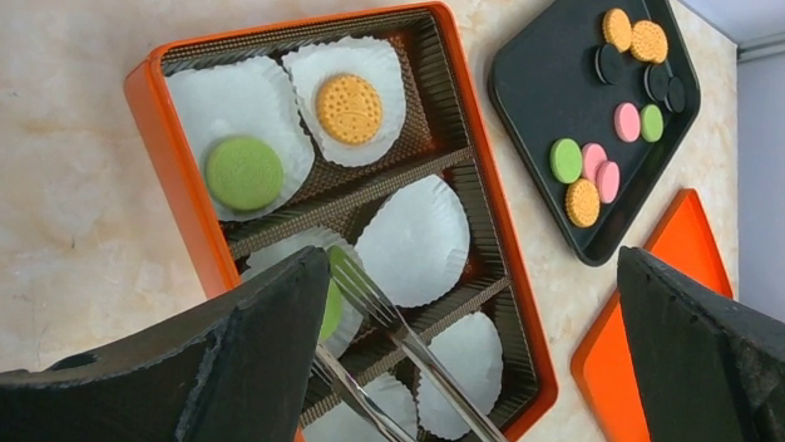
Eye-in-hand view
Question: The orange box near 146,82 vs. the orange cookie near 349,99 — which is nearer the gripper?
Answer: the orange box

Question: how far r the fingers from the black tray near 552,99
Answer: 411 mm

